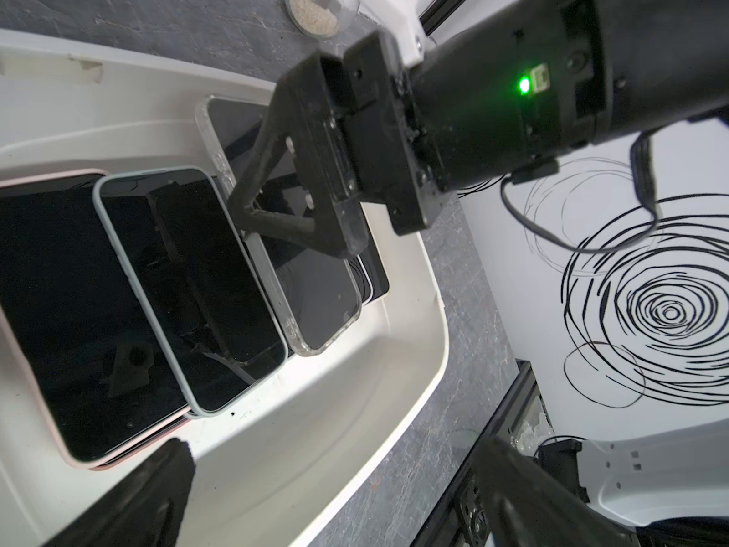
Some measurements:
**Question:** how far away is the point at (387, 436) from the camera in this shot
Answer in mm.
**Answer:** That's 236 mm.

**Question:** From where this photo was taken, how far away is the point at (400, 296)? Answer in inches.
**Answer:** Depth: 14.3 in.

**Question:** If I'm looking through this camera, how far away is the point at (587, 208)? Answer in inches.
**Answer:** It's about 23.9 in away.

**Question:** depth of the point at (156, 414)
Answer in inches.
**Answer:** The depth is 6.5 in.

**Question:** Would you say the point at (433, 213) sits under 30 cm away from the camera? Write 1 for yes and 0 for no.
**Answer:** 1

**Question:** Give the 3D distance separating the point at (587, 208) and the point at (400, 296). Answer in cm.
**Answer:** roughly 45.8 cm

